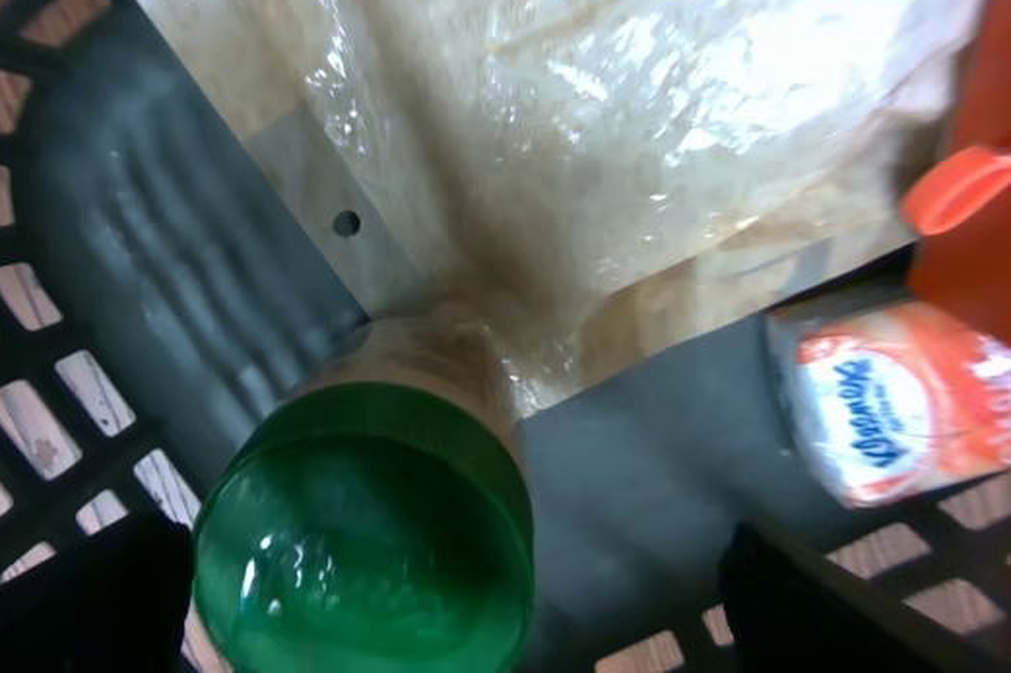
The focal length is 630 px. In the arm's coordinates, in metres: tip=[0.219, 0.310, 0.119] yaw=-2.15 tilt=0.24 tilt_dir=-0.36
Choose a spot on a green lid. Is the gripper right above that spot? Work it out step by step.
Green lid: pixel (363, 538)
Spot straight below the gripper: (450, 507)
Offset right in the image ≈ -0.015 m
Offset up in the image ≈ -0.006 m
Image right, in the arm's axes = (cos(yaw), sin(yaw)) = (cos(-2.15), sin(-2.15)) = (-0.547, -0.837)
Image up, in the arm's axes = (-sin(yaw), cos(yaw)) = (0.837, -0.547)
Move = offset right × image right + offset up × image up = -0.015 × (-0.547, -0.837) + (-0.006) × (0.837, -0.547) = (0.003, 0.016) m
New position = tip + move = (0.219, 0.310) + (0.003, 0.016) = (0.222, 0.326) m
Length of the move = √(0.003² + 0.016²) = 0.016 m
Lined up (within 0.02 m)? 0.016 < 0.02, so yes
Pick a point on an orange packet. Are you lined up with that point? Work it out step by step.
Orange packet: pixel (928, 408)
Spot straight below the gripper: (450, 507)
Offset right in the image ≈ 0.115 m
Offset up in the image ≈ 0.003 m
Image right, in the arm's axes = (cos(yaw), sin(yaw)) = (cos(-2.15), sin(-2.15)) = (-0.547, -0.837)
Image up, in the arm's axes = (-sin(yaw), cos(yaw)) = (0.837, -0.547)
Move = offset right × image right + offset up × image up = 0.115 × (-0.547, -0.837) + 0.003 × (0.837, -0.547) = (-0.060, -0.098) m
New position = tip + move = (0.219, 0.310) + (-0.060, -0.098) = (0.159, 0.212) m
Length of the move = √((-0.060)² + (-0.098)²) = 0.115 m
Lined up (within 0.02 m)? 0.115 ≥ 0.02, so no
